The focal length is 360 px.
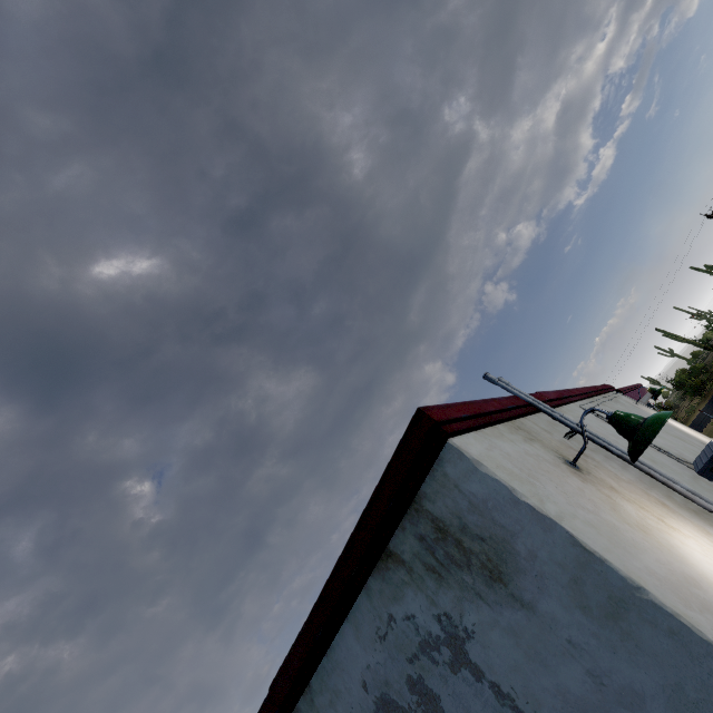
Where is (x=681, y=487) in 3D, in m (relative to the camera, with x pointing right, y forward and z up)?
(2.97, 3.26, -1.20)

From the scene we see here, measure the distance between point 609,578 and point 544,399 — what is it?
3005mm

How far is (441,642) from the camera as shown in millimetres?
2344

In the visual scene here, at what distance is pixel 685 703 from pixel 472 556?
1.02 metres

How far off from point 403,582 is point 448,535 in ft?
1.80

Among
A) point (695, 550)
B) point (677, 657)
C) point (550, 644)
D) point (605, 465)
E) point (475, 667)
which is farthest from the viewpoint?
point (605, 465)

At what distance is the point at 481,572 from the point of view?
2.19 metres

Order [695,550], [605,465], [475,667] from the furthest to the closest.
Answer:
1. [605,465]
2. [695,550]
3. [475,667]

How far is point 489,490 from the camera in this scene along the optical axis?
2186mm

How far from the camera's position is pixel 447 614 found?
2.33 m

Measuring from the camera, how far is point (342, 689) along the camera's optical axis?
2.87 metres

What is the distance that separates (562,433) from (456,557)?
207 cm

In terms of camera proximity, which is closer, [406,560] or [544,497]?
[544,497]

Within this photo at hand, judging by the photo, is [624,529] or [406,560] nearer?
[624,529]

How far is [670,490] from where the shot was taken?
3.38 m

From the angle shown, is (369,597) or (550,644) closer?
(550,644)

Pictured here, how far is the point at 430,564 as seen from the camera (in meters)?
2.42

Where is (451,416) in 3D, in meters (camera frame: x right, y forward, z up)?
(0.68, 2.55, -0.43)

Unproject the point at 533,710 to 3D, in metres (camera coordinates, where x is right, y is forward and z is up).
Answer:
(0.98, 1.98, -1.96)

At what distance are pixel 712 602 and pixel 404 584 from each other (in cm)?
169

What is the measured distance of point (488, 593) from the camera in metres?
2.16

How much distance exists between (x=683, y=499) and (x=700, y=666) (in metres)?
2.30

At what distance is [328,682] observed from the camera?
9.77ft
